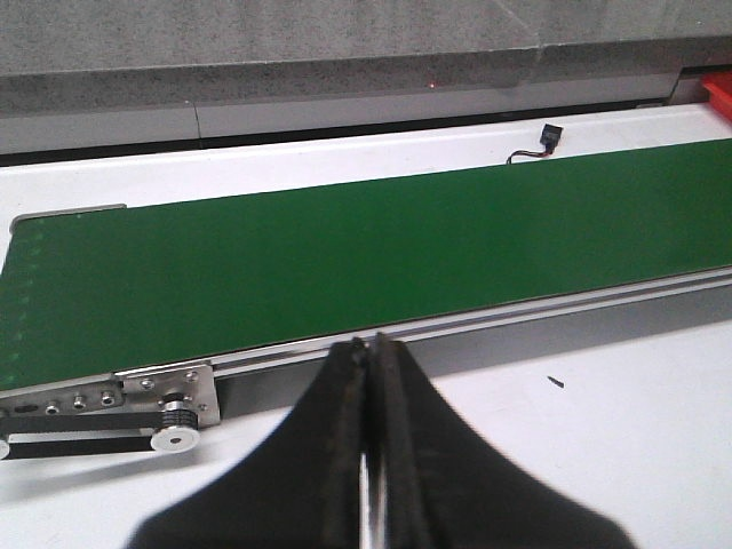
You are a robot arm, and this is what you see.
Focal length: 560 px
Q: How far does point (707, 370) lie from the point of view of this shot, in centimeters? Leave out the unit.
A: 42.8
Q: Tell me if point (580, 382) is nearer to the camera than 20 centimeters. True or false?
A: False
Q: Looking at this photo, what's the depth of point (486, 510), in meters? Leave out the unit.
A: 0.061
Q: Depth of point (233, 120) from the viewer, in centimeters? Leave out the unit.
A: 60.1
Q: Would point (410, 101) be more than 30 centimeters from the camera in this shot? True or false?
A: True
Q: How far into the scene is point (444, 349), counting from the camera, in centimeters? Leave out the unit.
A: 43.3
